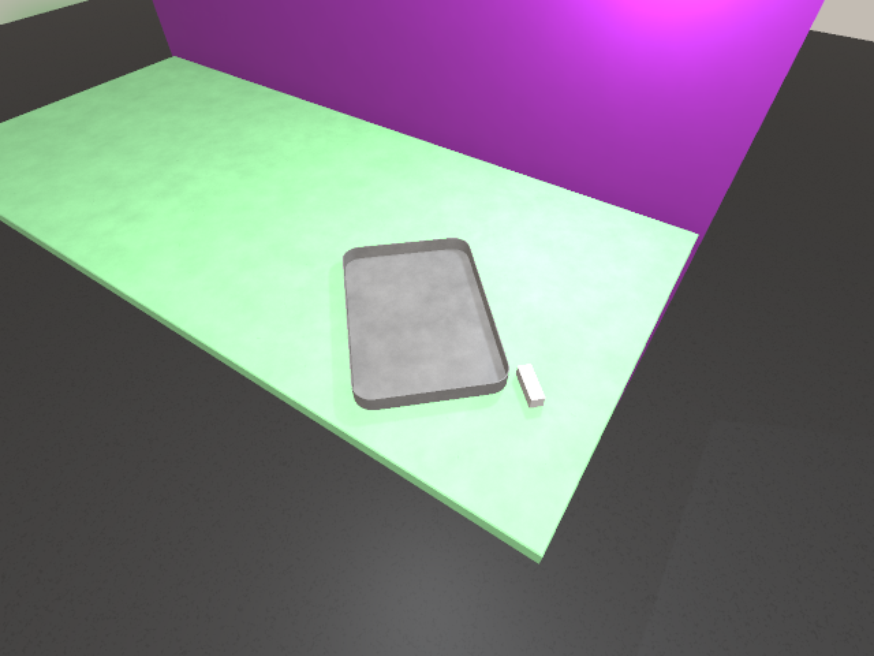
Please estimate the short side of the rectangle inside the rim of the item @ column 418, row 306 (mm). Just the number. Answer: 241
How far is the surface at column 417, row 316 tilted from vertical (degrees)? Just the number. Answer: 90
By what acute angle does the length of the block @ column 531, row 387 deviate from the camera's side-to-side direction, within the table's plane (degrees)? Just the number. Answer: 78
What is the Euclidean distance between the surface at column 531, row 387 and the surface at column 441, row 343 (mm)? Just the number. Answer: 171
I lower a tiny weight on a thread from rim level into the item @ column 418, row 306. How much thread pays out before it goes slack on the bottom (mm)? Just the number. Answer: 28
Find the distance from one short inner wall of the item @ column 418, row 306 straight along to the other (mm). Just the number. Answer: 348
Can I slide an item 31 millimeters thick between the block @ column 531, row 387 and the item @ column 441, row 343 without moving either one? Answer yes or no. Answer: no
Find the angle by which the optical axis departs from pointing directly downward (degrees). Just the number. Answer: 41
